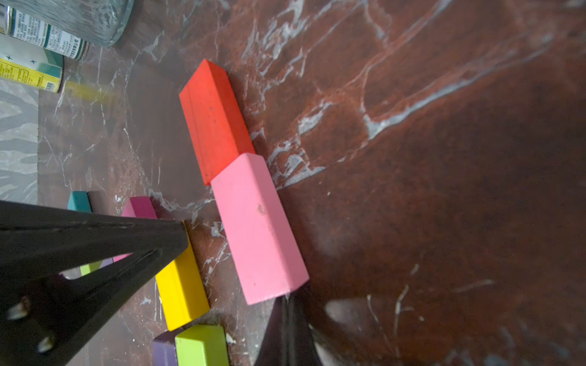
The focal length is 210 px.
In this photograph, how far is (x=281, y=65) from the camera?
103 millimetres

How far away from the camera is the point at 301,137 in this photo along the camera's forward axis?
0.317 ft

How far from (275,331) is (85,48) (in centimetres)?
40.7

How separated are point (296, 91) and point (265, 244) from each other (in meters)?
0.068

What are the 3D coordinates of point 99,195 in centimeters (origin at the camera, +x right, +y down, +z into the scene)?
(-22.4, 1.3, 24.7)

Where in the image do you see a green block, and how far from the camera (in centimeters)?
(200, 345), 11.3 centimeters

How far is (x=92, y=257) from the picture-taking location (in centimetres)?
9.0

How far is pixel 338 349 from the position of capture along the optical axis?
0.086 m

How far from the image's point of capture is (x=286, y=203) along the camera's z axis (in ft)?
0.331

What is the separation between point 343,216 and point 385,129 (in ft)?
0.116

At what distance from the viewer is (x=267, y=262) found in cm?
8.8

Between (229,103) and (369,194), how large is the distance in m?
0.082

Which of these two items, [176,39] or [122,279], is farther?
[176,39]

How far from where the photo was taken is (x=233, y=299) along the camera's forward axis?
0.120m

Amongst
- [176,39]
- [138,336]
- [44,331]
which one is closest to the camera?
[44,331]

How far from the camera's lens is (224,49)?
4.98 inches

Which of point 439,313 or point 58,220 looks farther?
point 58,220

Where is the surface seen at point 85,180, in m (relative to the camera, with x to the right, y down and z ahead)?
(-0.271, -0.004, 0.278)

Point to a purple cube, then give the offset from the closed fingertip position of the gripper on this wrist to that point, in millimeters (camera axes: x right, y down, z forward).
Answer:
(163, 351), offset (-81, 52, 39)
